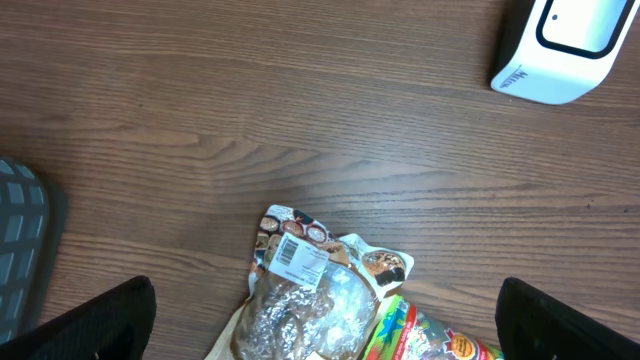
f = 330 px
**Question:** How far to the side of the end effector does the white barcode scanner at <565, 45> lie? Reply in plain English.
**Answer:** For the white barcode scanner at <565, 45>: 0.226 metres right.

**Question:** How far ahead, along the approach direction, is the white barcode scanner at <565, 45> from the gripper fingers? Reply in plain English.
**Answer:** Something like 0.253 metres.

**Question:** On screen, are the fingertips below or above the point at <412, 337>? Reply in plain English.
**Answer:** The fingertips appear above the point at <412, 337> in the shot.

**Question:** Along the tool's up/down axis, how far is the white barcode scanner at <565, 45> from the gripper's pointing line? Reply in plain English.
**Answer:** Nudge it 0.054 metres up.

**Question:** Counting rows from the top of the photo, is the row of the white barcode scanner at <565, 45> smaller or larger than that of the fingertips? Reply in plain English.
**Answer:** The row number is smaller for the white barcode scanner at <565, 45>.

